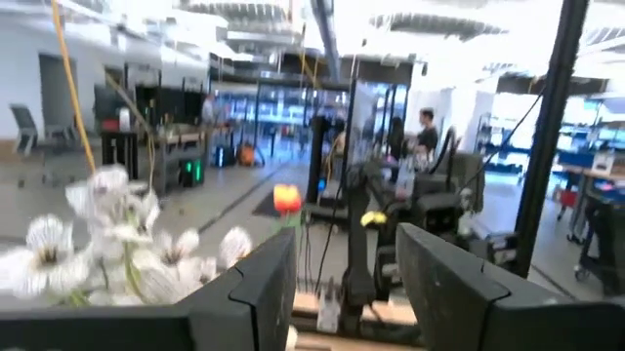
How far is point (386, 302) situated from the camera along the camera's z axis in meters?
0.913

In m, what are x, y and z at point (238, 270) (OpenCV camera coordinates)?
(-0.017, 0.021, 0.072)

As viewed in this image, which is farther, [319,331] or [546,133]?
[319,331]

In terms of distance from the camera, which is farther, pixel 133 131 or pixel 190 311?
pixel 133 131

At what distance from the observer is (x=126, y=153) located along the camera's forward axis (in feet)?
13.362

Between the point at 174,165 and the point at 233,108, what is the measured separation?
1.561 m

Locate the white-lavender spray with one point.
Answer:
(118, 244)

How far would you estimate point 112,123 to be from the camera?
3.863m

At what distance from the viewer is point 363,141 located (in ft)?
4.889

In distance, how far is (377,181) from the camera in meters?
0.688

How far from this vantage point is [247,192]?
484.9 centimetres

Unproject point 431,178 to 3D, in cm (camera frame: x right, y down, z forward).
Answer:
(18.3, 0.0, 49.7)

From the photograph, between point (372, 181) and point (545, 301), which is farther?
point (372, 181)

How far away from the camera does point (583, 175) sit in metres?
3.635

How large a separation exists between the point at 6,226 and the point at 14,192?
3.804ft

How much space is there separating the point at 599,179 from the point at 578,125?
1459 mm

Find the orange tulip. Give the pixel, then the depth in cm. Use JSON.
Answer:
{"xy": [287, 199], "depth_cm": 47.3}

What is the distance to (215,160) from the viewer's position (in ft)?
19.501

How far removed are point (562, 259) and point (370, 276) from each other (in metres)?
3.615
